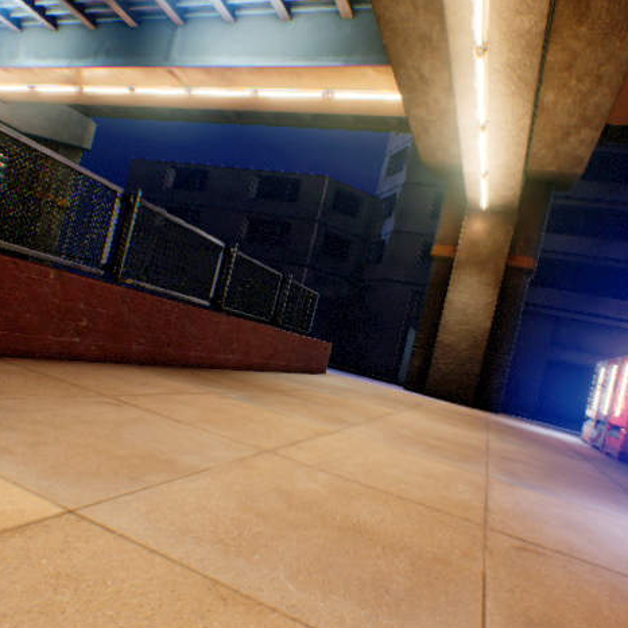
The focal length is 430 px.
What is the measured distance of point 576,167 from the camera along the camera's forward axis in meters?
11.1

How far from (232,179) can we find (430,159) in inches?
845

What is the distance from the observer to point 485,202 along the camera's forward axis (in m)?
13.1

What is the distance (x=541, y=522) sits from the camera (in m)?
2.70

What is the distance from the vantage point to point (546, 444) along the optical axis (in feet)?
24.6

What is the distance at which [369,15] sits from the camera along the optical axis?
11.1 meters

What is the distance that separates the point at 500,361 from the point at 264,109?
428 inches

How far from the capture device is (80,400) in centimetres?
326

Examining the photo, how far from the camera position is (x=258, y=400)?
5068 mm

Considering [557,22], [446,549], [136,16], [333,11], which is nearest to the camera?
[446,549]

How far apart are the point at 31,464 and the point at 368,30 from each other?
12105 mm

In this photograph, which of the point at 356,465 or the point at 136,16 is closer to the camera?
the point at 356,465

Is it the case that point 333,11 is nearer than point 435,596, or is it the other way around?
point 435,596

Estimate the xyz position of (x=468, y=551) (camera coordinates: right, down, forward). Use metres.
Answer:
(0.75, 1.16, 1.97)

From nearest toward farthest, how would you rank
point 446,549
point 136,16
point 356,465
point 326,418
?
point 446,549 < point 356,465 < point 326,418 < point 136,16

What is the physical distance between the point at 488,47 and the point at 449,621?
8.33 meters

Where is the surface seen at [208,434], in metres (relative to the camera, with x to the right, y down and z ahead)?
(-0.75, 0.88, 3.09)

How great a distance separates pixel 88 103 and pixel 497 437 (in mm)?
18473

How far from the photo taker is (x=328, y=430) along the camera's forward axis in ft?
13.8

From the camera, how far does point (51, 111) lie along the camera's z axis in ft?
69.4

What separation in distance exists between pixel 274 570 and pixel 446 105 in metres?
10.8

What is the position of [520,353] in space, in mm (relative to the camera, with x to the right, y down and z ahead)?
(11347, 2235, 22802)

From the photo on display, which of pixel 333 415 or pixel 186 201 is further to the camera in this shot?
pixel 186 201
